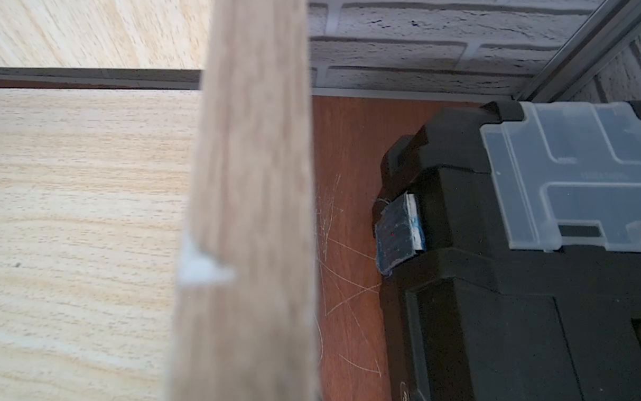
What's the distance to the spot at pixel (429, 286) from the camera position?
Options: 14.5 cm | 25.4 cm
25.4 cm
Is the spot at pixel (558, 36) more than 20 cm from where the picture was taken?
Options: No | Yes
Yes
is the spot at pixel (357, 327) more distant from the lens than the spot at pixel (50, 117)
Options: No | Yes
Yes
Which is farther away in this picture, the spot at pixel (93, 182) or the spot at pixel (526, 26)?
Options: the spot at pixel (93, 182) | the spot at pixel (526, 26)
the spot at pixel (526, 26)
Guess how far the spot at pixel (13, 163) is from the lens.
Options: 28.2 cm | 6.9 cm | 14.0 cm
14.0 cm
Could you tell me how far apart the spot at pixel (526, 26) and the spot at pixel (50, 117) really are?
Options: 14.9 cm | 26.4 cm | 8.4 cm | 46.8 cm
46.8 cm
